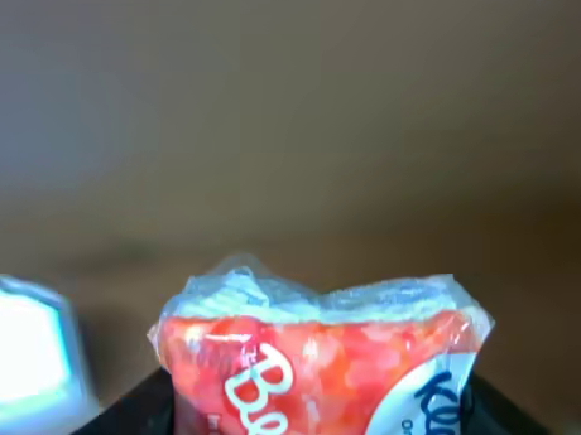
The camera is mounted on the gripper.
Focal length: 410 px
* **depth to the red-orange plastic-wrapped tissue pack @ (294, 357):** 0.07 m.
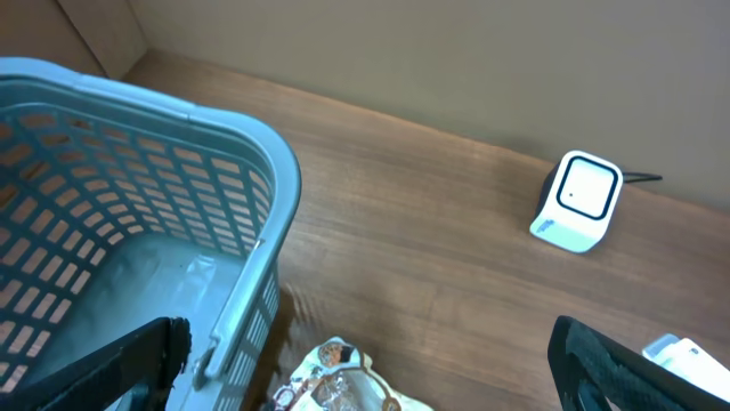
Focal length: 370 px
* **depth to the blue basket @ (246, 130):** 0.28 m.
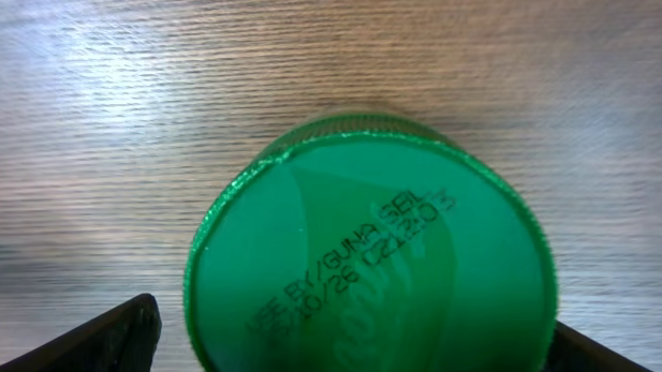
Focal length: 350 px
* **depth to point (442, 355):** 0.07 m.
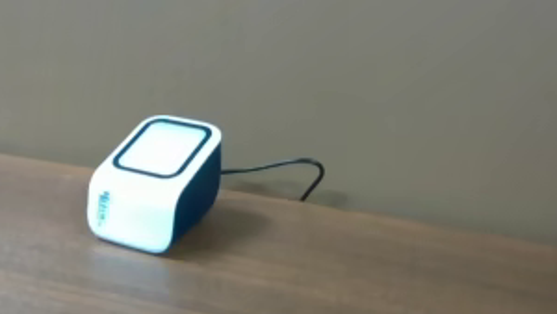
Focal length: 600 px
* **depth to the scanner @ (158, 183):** 0.52 m.
